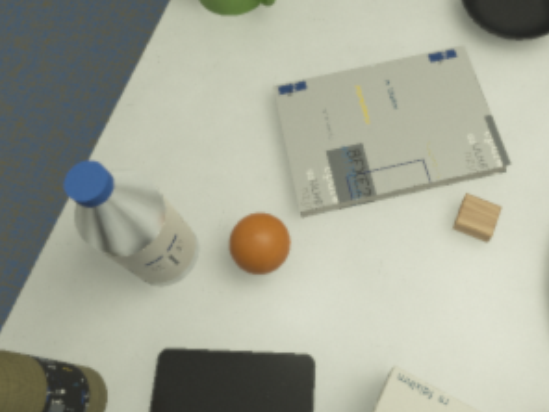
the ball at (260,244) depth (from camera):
527 mm
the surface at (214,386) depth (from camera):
541 mm
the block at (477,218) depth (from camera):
543 mm
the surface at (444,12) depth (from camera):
645 mm
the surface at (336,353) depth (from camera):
544 mm
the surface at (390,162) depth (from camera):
574 mm
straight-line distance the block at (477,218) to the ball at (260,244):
202 mm
